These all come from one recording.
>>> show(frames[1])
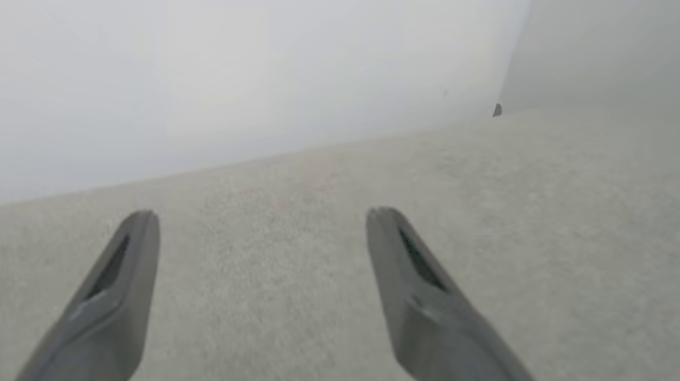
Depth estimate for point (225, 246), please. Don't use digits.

Twenty-six centimetres.

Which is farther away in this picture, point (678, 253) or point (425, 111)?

Point (425, 111).

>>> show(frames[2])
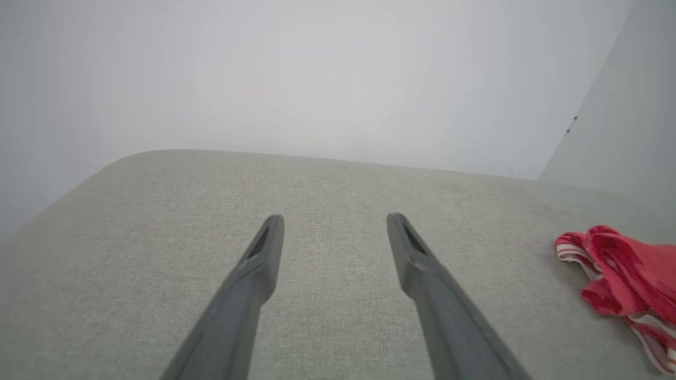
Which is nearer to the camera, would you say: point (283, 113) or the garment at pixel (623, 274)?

The garment at pixel (623, 274).

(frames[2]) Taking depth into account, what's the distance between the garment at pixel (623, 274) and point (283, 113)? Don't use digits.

Sixty-three centimetres.

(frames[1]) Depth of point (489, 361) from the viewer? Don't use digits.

Seven centimetres.

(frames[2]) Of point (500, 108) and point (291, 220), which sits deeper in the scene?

Point (500, 108).

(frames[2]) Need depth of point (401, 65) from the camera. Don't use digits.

Sixty centimetres.

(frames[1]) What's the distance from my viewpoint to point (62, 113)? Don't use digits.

Forty-two centimetres.

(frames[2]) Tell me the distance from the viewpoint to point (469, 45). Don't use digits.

Fifty-eight centimetres.

